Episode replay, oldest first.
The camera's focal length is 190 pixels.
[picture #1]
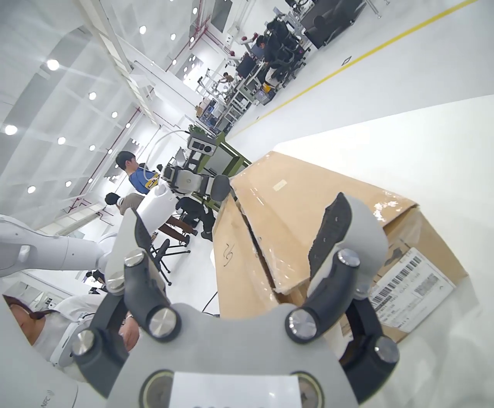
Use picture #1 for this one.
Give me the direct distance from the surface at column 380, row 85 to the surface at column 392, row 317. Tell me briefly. approx 1.972 metres
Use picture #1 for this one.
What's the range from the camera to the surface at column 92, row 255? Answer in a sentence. The depth is 0.503 metres.
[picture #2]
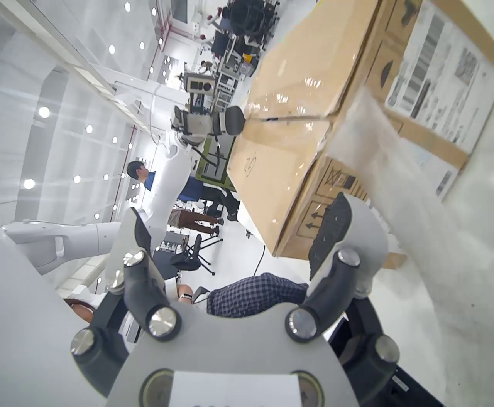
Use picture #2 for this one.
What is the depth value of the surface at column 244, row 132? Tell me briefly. Estimated at 0.378 metres.
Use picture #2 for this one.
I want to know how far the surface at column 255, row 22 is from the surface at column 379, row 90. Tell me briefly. Best guess: 4.748 metres.
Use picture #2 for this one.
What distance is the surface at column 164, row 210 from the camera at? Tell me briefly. 0.560 metres, roughly.
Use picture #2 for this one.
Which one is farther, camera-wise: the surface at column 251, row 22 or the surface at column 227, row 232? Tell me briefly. The surface at column 251, row 22, I'd say.
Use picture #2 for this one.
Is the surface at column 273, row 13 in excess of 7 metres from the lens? Nope.
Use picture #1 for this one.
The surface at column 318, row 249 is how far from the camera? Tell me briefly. Close to 0.092 metres.
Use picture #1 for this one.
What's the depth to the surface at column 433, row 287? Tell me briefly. Depth: 0.167 metres.
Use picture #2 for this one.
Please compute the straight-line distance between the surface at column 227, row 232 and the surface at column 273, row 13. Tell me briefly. Around 4.419 metres, point to point.
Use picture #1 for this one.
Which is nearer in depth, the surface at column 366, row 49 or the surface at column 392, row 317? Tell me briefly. Going with the surface at column 392, row 317.
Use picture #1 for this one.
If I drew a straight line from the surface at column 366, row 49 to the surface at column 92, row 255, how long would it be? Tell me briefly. About 3.023 metres, straight-line.
